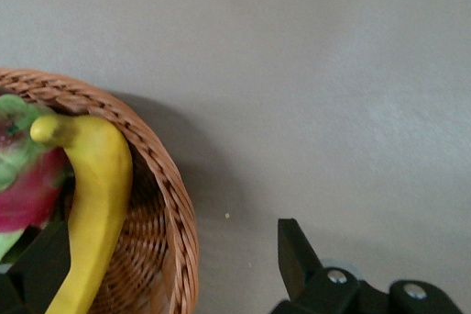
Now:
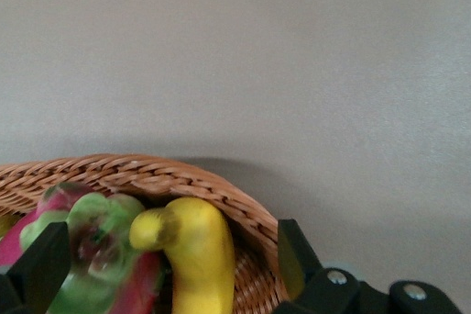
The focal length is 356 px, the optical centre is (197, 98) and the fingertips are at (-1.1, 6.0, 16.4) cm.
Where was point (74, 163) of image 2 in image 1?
[8, 74]
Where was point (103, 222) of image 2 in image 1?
[18, 120]
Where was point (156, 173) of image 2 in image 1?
[76, 94]
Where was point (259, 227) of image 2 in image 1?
[150, 151]
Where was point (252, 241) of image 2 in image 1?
[144, 162]
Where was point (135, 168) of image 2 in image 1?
[60, 86]
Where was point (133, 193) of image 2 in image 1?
[57, 108]
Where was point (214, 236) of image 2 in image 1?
[110, 149]
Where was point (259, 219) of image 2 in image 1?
[151, 145]
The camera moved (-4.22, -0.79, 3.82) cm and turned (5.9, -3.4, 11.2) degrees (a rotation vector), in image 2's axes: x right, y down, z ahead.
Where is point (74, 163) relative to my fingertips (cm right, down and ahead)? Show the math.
Same point in image 1: (8, 74)
Lens distortion: small
Corrected for the turn = (8, 74) rotated by (-5.9, 3.4, -11.2) degrees = (36, 145)
Parallax in x = 36 - 74 = -38 px
Pixels from centre = 36 - 197 = -161 px
Depth = (focal length × move right - pixels from centre × move ahead) / parallax = (356 × (-4.22) - (-161) × 3.82) / (-38) = (-1502.32 - (-615.02)) / (-38) = -887.3 / (-38) = 23.3 cm
Right of the camera = (x - centre x) × depth / focal length = (74 - 197) × 23.3 / 356 = -8.1 cm
Down from the camera = (y - centre y) × depth / focal length = (163 - 98) × 23.3 / 356 = 4.3 cm
Offset = (right, down, depth) - fingertips = (-8.1, 4.3, 23.3) - (-1.1, 6.0, 16.4) = (-7.0, -1.7, 6.9) cm
Is that point where the fingertips would close? no
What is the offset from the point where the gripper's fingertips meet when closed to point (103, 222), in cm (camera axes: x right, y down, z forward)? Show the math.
Same point in image 1: (18, 120)
Lens distortion: small
Corrected for the turn = (18, 120) rotated by (-5.9, 3.4, -11.2) degrees = (52, 188)
Parallax in x = 52 - 103 = -51 px
Pixels from centre = 52 - 197 = -145 px
Depth = (focal length × move right - pixels from centre × move ahead) / parallax = (356 × (-4.22) - (-145) × 3.82) / (-51) = (-1502.32 - (-553.9)) / (-51) = -948.42 / (-51) = 18.6 cm
Right of the camera = (x - centre x) × depth / focal length = (103 - 197) × 18.6 / 356 = -4.9 cm
Down from the camera = (y - centre y) × depth / focal length = (222 - 98) × 18.6 / 356 = 6.5 cm
Offset = (right, down, depth) - fingertips = (-4.9, 6.5, 18.6) - (-1.1, 6.0, 16.4) = (-3.8, 0.5, 2.2) cm
Is that point where the fingertips would close? no
